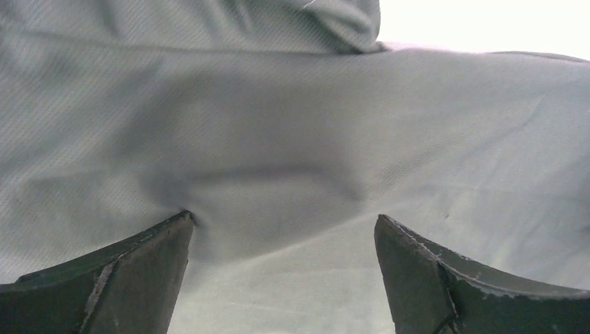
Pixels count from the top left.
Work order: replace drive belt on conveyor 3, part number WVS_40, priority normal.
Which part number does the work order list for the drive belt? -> WVS_40
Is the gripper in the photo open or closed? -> The gripper is open, with a gap between its two fingers.
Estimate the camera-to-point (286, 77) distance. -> 124mm, roughly.
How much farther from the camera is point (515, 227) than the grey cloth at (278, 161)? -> It's 77mm farther away.
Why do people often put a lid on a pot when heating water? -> A lid traps heat and steam, so the water boils sooner.
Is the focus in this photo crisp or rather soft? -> Rather soft and blurry
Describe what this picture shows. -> Two dark gripper fingers are positioned over a wrinkled grey cloth that fills most of the view, with a bright white patch at the top right.
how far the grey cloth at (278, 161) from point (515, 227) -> ~193mm
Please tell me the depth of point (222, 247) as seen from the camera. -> It's 161mm away.
